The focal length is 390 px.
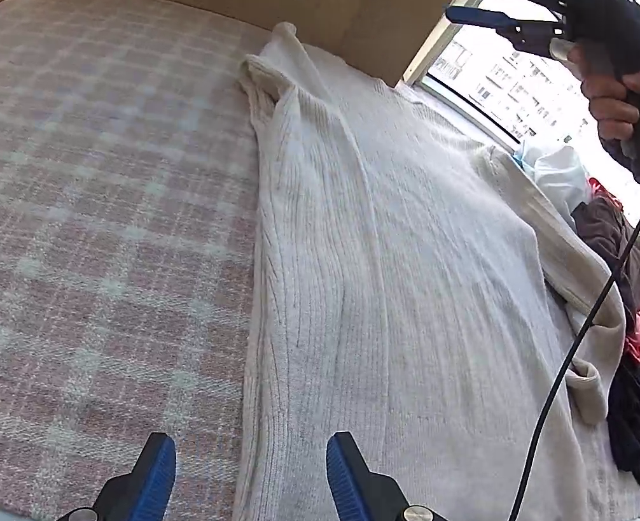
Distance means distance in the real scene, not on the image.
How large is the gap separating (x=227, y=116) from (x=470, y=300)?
0.704 ft

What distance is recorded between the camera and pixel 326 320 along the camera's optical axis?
0.629 ft

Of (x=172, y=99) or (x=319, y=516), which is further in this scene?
(x=172, y=99)

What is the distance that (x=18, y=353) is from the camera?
0.113 m

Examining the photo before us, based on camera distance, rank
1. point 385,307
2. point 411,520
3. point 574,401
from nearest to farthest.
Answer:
point 411,520, point 385,307, point 574,401

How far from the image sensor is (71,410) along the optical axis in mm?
113

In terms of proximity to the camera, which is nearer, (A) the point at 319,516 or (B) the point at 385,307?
(A) the point at 319,516

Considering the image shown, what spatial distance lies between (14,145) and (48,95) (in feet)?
0.177

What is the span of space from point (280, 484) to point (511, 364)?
0.205 m

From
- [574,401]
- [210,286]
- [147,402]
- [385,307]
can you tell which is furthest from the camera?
[574,401]

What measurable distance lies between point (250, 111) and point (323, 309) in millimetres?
163

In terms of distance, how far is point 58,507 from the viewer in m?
0.091

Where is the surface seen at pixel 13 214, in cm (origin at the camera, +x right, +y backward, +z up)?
(-14.0, -14.2, 2.9)

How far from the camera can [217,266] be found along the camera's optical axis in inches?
7.11

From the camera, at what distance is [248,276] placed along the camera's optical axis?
186mm

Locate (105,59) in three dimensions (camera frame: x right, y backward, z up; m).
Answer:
(-0.149, -0.238, 0.162)

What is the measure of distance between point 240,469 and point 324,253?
4.88 inches

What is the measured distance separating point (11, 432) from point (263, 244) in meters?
0.146

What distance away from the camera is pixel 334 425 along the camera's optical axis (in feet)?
0.538

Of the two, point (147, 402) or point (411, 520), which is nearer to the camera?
point (411, 520)

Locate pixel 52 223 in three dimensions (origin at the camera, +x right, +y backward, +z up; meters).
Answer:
(-0.120, -0.150, 0.023)

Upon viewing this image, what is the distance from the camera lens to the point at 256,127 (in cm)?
26.2

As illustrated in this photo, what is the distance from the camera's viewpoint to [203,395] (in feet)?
0.470
